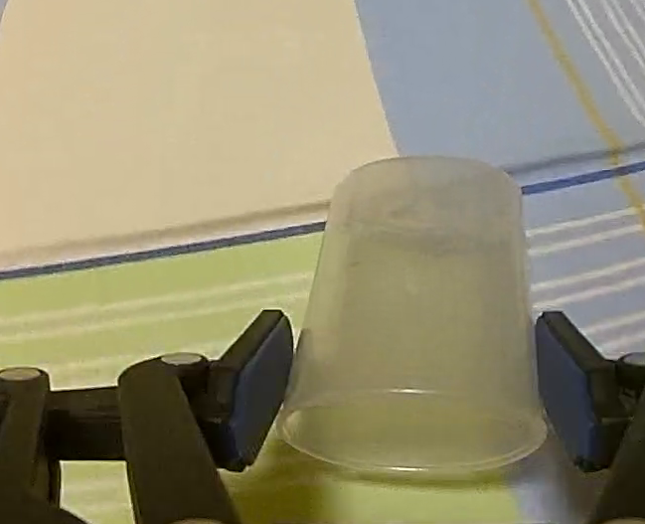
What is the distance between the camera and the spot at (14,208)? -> 22.0cm.
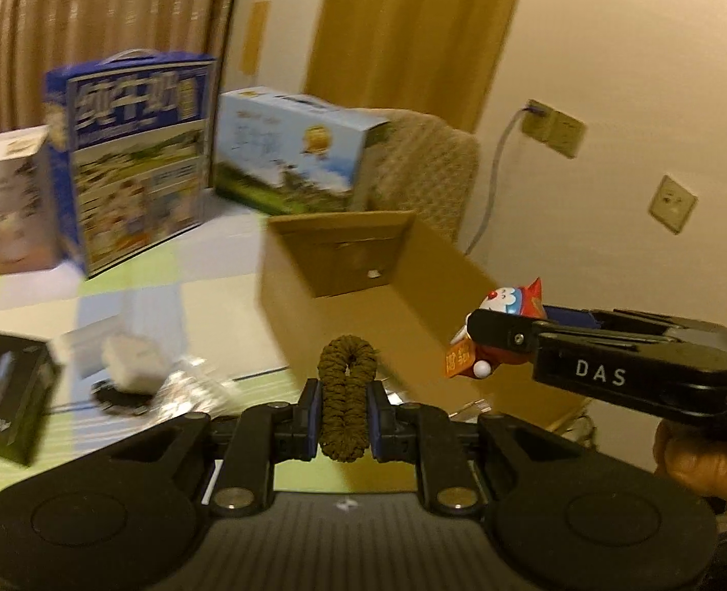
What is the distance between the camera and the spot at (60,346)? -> 33.2cm.
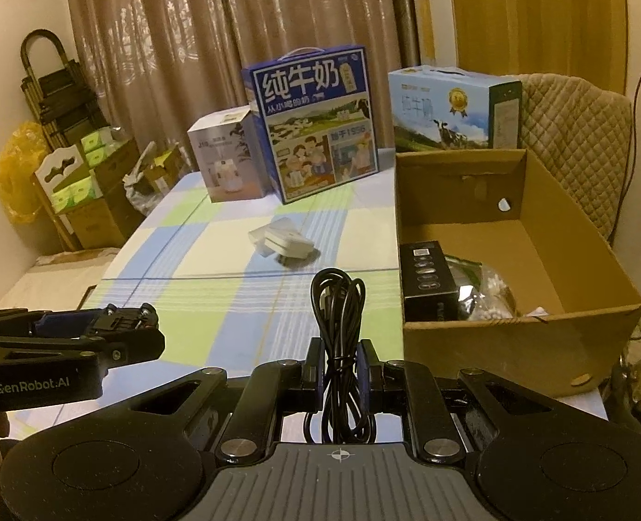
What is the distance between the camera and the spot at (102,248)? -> 128.7cm.
